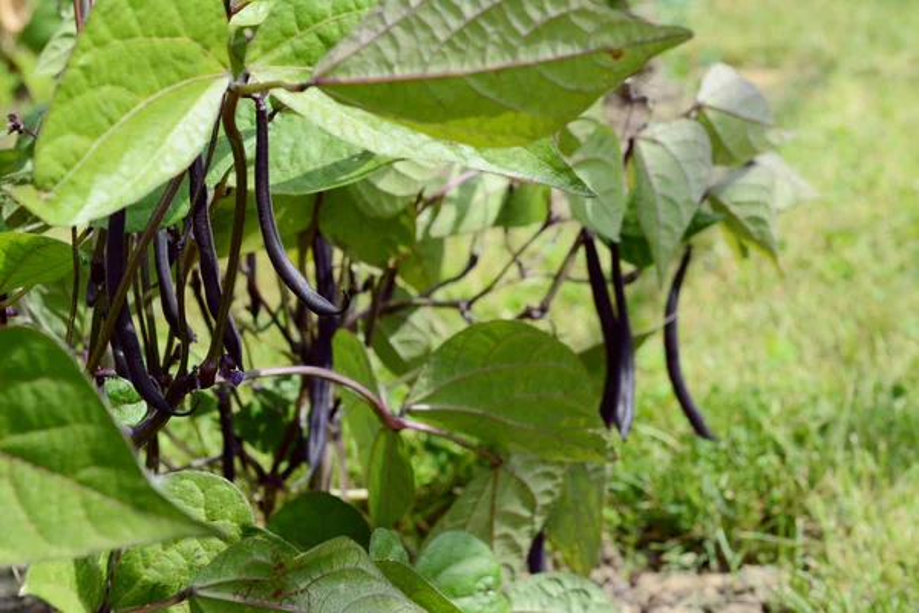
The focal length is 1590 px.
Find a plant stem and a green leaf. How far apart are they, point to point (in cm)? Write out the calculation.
Plant stem: pixel (238, 224), depth ≈ 60.0 cm
Green leaf: pixel (431, 147), depth ≈ 63.0 cm
Offset across the image ≈ 7.9 cm
Depth offset = 63.0 − 60.0 = 3.0 cm
Straight-line distance = √(offset across the image² + depth offset²) = √(7.9² + 3.0²) = 8.5 cm
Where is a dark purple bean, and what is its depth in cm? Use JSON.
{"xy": [322, 357], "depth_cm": 95.4}
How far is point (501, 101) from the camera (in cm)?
56.6
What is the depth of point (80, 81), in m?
0.548
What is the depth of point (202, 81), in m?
0.577
